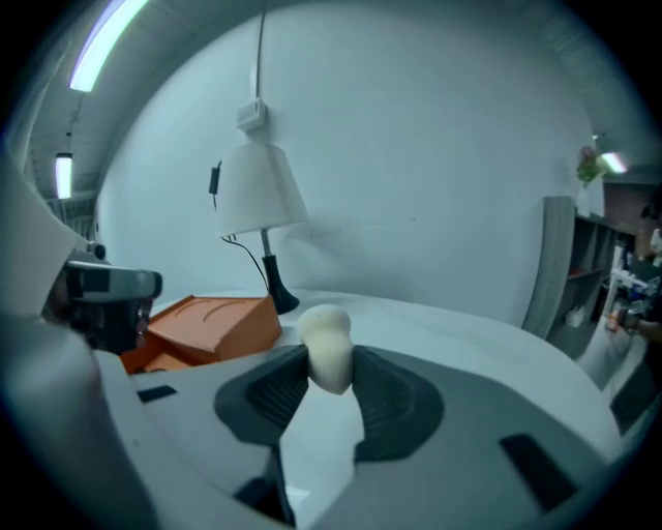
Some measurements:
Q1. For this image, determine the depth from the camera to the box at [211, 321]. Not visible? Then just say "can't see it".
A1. 21 centimeters.

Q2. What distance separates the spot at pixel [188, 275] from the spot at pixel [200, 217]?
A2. 30 centimeters.

